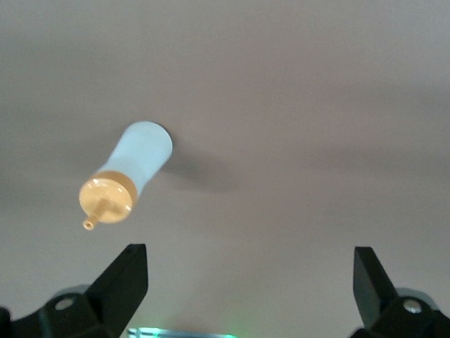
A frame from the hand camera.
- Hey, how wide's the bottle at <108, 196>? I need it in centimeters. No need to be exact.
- 5 centimeters
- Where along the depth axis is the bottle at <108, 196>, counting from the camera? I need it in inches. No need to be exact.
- 14 inches
